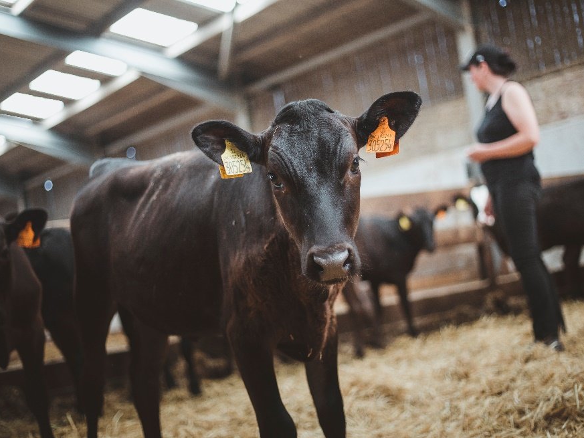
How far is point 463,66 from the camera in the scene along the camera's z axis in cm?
415

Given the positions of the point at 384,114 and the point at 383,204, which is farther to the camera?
the point at 383,204

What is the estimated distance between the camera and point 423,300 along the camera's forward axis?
694 cm

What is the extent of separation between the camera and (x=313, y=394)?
98.1 inches

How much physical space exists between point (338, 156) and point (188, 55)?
211 inches

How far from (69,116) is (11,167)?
460 millimetres

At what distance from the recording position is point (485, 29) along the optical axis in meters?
9.88

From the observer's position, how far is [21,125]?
3.14 meters

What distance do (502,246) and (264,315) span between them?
537cm

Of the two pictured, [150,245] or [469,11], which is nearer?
[150,245]

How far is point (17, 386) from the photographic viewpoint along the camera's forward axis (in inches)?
166

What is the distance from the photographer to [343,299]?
21.8ft

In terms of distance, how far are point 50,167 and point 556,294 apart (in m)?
3.38

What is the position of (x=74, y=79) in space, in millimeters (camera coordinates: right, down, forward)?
(-1326, -848, 3386)

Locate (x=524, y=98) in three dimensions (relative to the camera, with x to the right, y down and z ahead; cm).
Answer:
(150, -78, 363)

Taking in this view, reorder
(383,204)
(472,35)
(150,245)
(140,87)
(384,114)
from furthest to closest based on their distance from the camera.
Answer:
(472,35) > (383,204) > (140,87) > (150,245) > (384,114)

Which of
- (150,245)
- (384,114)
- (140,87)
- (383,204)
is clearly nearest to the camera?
(384,114)

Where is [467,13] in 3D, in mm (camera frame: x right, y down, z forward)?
(3099, -3644, 9919)

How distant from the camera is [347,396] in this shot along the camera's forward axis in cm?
368

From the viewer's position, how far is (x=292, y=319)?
226 cm

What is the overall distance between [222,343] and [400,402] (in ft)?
8.14

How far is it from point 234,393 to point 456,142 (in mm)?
7753

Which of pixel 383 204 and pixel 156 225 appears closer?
pixel 156 225
